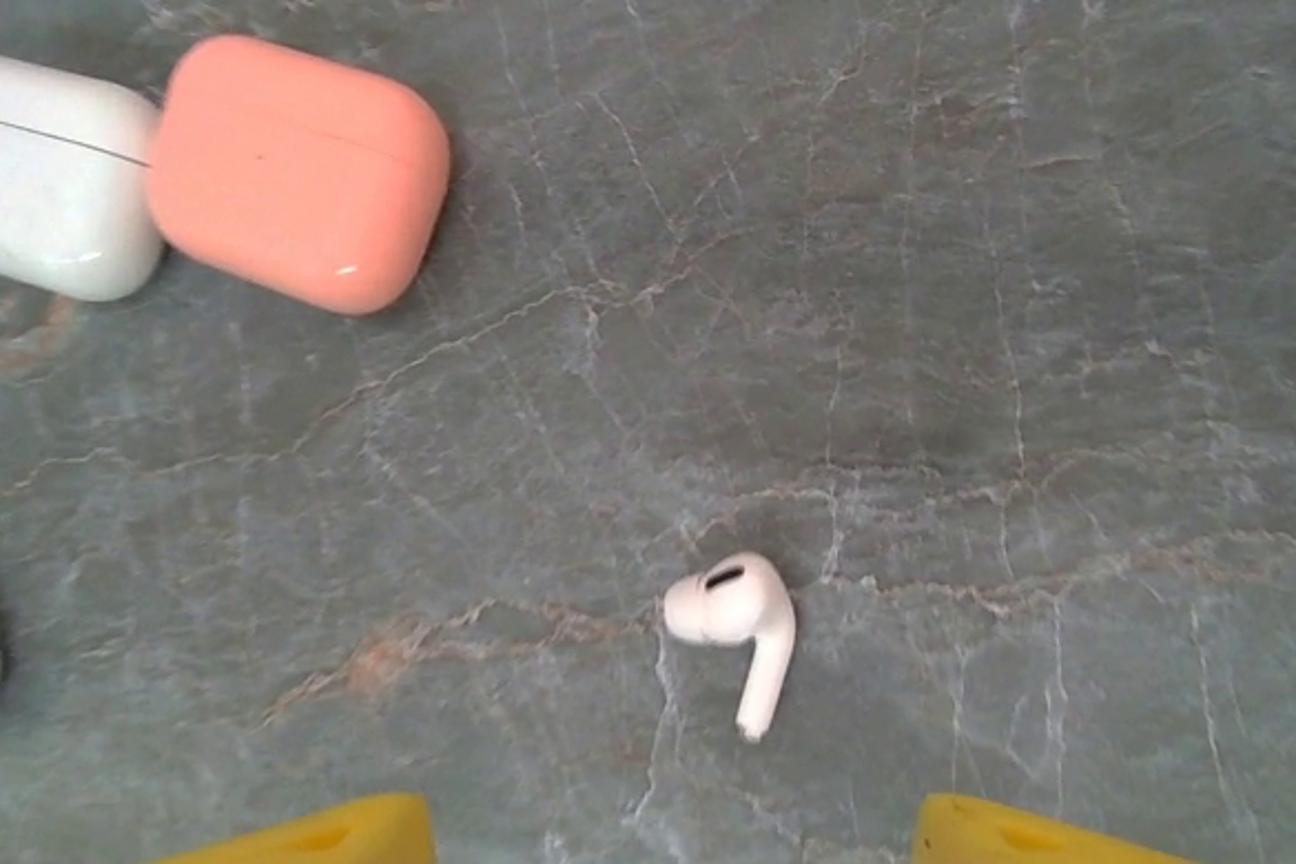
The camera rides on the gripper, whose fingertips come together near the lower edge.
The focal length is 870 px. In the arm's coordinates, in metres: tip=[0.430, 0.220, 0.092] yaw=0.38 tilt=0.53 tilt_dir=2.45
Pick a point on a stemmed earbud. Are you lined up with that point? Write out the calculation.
Stemmed earbud: at (732, 630)
Where the gripper would land: (767, 706)
Gap right in the image ≈ -0.005 m
Gap up in the image ≈ 0.014 m
Image right, in the arm's axes = (cos(yaw), sin(yaw)) = (cos(0.38), sin(0.38)) = (0.929, 0.371)
Image up, in the arm's axes = (-sin(yaw), cos(yaw)) = (-0.371, 0.929)
Move = gap right × image right + gap up × image up = -0.005 × (0.929, 0.371) + 0.014 × (-0.371, 0.929) = (-0.010, 0.011) m
Goal = tip + move = (0.430, 0.220) + (-0.010, 0.011) = (0.420, 0.231) m
Distance to move = √((-0.010)² + 0.011²) = 0.015 m
Lined up (within 0.02 m)? 0.015 < 0.02, so yes
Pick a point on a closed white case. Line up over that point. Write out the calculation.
Closed white case: at (40, 171)
Where the gripper would land: (767, 706)
Gap right in the image ≈ -0.145 m
Gap up in the image ≈ 0.103 m
Image right, in the arm's axes = (cos(yaw), sin(yaw)) = (cos(0.38), sin(0.38)) = (0.929, 0.371)
Image up, in the arm's axes = (-sin(yaw), cos(yaw)) = (-0.371, 0.929)
Move = gap right × image right + gap up × image up = -0.145 × (0.929, 0.371) + 0.103 × (-0.371, 0.929) = (-0.173, 0.042) m
Goal = tip + move = (0.430, 0.220) + (-0.173, 0.042) = (0.257, 0.262) m
Distance to move = √((-0.173)² + 0.042²) = 0.178 m
Already lined up (within 0.02 m)? 0.178 ≥ 0.02, so no
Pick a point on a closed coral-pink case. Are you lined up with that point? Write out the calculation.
Closed coral-pink case: at (295, 171)
Where the gripper would land: (767, 706)
Gap right in the image ≈ -0.085 m
Gap up in the image ≈ 0.097 m
Image right, in the arm's axes = (cos(yaw), sin(yaw)) = (cos(0.38), sin(0.38)) = (0.929, 0.371)
Image up, in the arm's axes = (-sin(yaw), cos(yaw)) = (-0.371, 0.929)
Move = gap right × image right + gap up × image up = -0.085 × (0.929, 0.371) + 0.097 × (-0.371, 0.929) = (-0.115, 0.059) m
Goal = tip + move = (0.430, 0.220) + (-0.115, 0.059) = (0.315, 0.279) m
Distance to move = √((-0.115)² + 0.059²) = 0.129 m
Lined up (within 0.02 m)? 0.129 ≥ 0.02, so no
